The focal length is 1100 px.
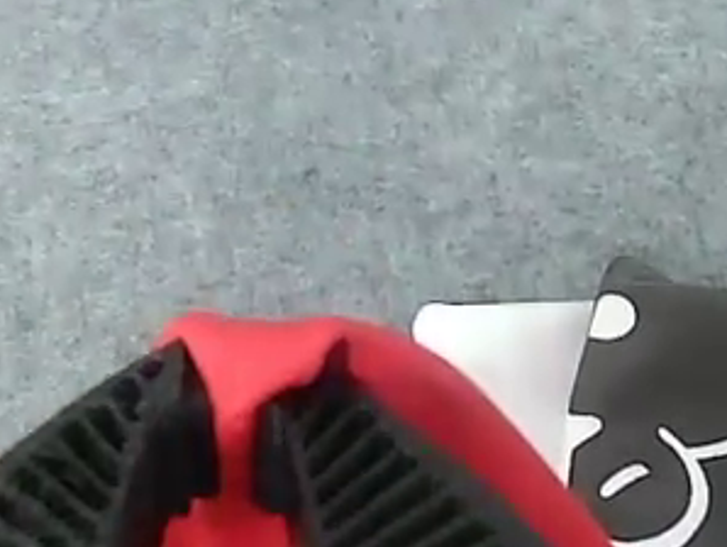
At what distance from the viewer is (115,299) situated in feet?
0.841

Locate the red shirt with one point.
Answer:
(228, 357)

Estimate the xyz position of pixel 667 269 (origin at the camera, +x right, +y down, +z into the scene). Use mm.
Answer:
(69, -1, 257)

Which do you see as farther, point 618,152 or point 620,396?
point 618,152

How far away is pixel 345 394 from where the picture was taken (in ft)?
0.418

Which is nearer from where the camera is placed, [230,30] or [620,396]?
[620,396]

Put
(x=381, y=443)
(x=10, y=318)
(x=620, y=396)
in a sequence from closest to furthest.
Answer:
(x=381, y=443) < (x=620, y=396) < (x=10, y=318)

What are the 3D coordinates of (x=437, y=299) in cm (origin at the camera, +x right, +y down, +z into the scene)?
(1.7, 0.6, 25.6)

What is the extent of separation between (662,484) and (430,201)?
86mm

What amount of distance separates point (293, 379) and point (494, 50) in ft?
0.563

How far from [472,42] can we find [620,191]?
0.178 feet

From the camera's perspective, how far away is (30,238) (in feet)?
0.864

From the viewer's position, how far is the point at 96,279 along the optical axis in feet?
0.848

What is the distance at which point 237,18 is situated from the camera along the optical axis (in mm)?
286

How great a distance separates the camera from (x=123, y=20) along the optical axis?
0.287m

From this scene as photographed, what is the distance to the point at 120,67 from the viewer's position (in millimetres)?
282

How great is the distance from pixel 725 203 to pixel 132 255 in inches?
5.47

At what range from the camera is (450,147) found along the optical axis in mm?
271
